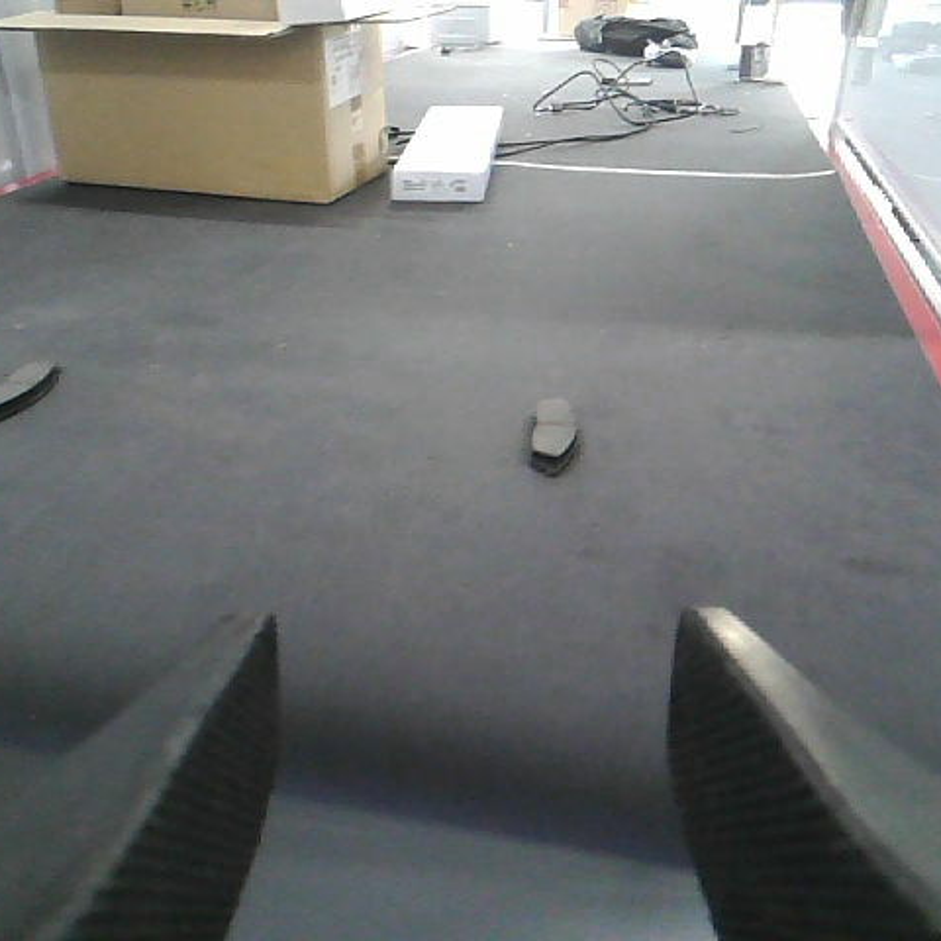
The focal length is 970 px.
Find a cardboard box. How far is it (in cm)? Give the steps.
Location: (163, 102)
Endpoints: (50, 101), (385, 116)
Apparent size = sqrt((385 - 50)^2 + (116 - 101)^2) = 335 px
True size ≈ 50.7 cm
Distance = focal length * true size / apparent size = 970 * 50.7 / 335 = 146.8 cm
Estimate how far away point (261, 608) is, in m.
0.58
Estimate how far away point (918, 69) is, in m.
1.40
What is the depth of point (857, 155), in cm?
174.8
